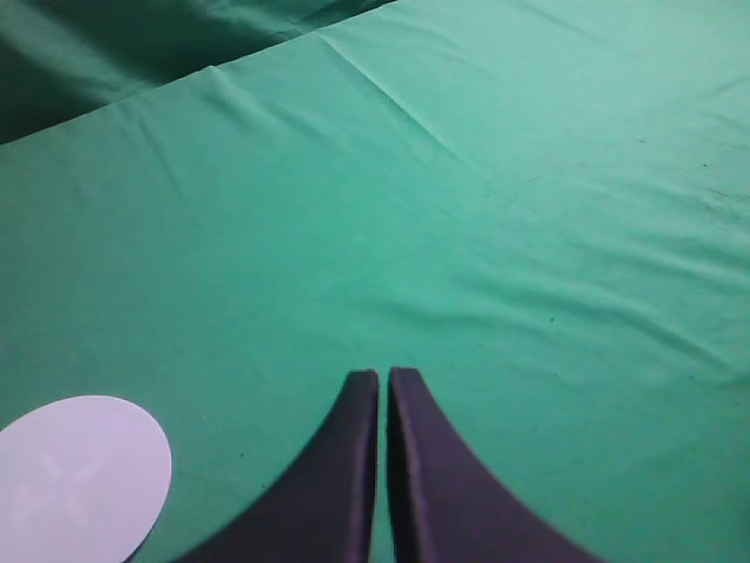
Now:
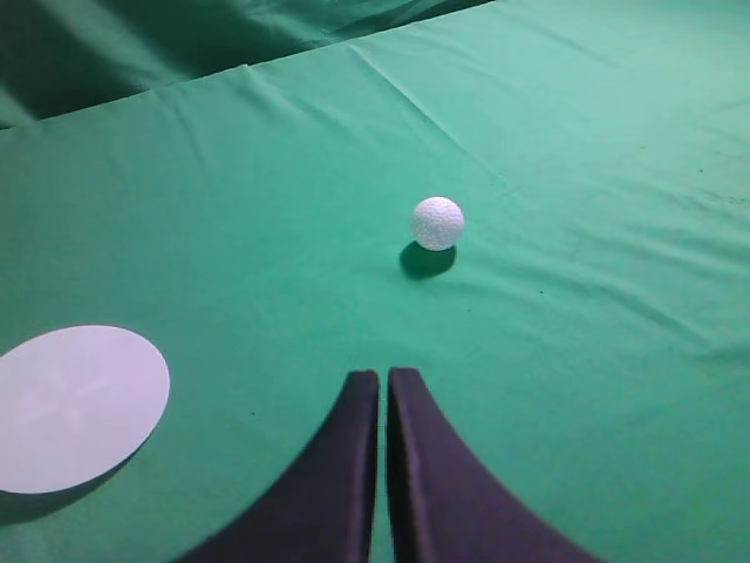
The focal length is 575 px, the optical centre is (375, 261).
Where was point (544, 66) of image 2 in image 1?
[529, 49]
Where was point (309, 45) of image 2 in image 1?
[278, 37]
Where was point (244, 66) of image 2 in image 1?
[210, 67]
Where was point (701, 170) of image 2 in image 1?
[704, 165]
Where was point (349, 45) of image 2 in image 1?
[320, 35]
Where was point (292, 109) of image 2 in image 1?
[267, 117]
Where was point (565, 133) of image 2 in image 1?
[559, 128]
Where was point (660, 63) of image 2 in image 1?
[650, 39]
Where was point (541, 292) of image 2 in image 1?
[552, 320]
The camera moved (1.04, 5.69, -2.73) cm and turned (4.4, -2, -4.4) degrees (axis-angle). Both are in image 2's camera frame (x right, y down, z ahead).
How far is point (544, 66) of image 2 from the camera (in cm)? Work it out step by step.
Match in image 1: (529, 49)
Lens distortion: small
Without the rotation = (529, 49) rotated by (-4.4, 2, 4.4) degrees = (561, 109)
Parallax in y = 109 - 66 = 43 px
Pixels from centre = 109 - 261 = -152 px
Depth = (focal length * move down - pixels from centre * move ahead) / parallax = (575 * 5.69 - (-152) * (-2.73)) / 43 = (3271.75 - 414.96) / 43 = 2856.79 / 43 = 66.4 cm
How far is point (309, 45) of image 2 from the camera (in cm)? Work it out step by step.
Match in image 1: (278, 37)
Lens distortion: small
Without the rotation = (278, 37) rotated by (-4.4, 2, 4.4) degrees = (316, 82)
Parallax in y = 82 - 45 = 37 px
Pixels from centre = 82 - 261 = -179 px
Depth = (focal length * move down - pixels from centre * move ahead) / parallax = (575 * 5.69 - (-179) * (-2.73)) / 37 = (3271.75 - 488.67) / 37 = 2783.08 / 37 = 75.2 cm
